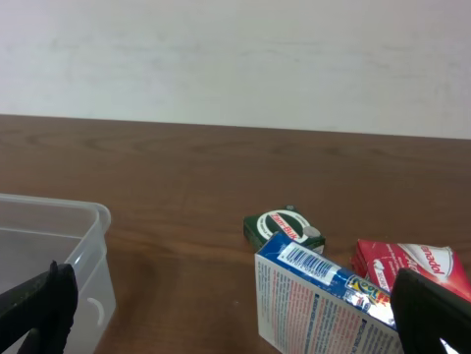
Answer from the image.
In a sideways sweep starting at the far left edge of the camera view, does the gripper line up with the red Panadol packet @ column 379, row 260 after or before its current spot?
[1] after [2] before
1
If I flick the red Panadol packet @ column 379, row 260 sideways toward whichever left-or-right border of the image is farthest, does it go left or right?
[1] right [2] left
2
